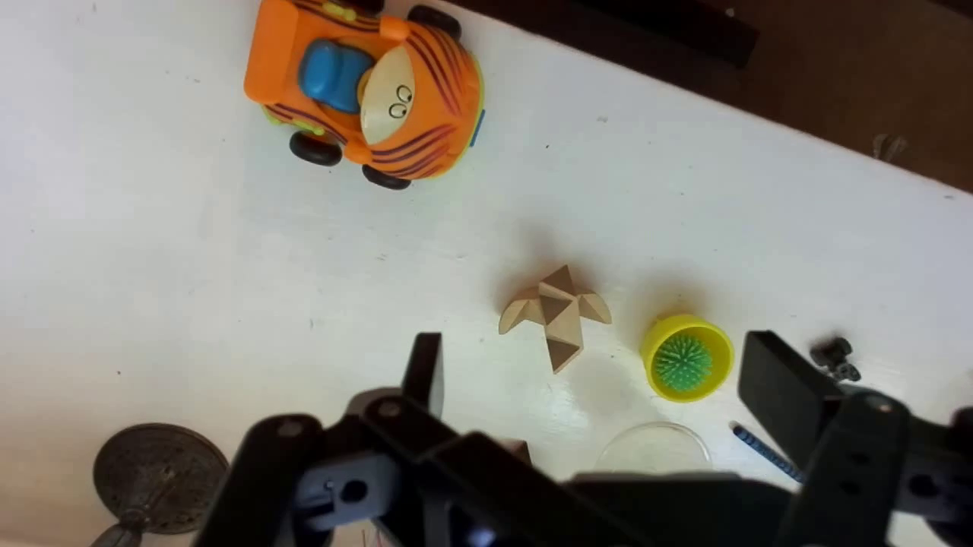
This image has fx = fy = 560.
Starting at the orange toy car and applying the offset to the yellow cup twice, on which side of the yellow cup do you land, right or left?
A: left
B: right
B

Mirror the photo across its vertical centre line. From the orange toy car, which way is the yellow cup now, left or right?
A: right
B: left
B

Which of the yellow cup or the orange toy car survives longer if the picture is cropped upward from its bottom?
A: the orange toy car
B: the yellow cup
A

